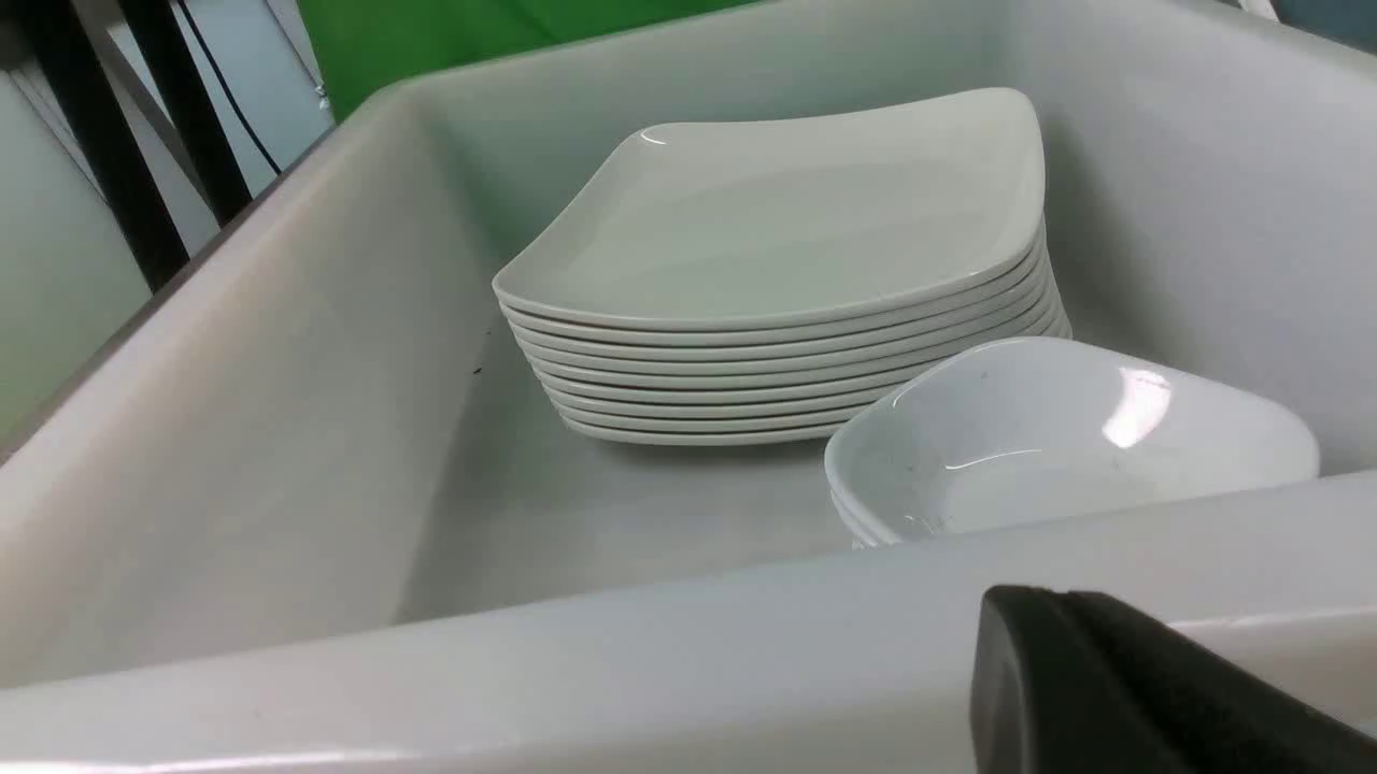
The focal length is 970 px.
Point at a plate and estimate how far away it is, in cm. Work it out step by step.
Position in the image: (753, 224)
Edges: (527, 247), (1044, 190)
Size in the image = √((1044 − 527)² + (247 − 190)²) = 520 px
Physical size ≈ 24.1 cm
Depth = focal length × physical size ÷ size in the image = 970 × 24.1 ÷ 520 = 45.0 cm
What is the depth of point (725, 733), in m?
0.138
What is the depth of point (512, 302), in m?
0.411
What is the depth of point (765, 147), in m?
0.553
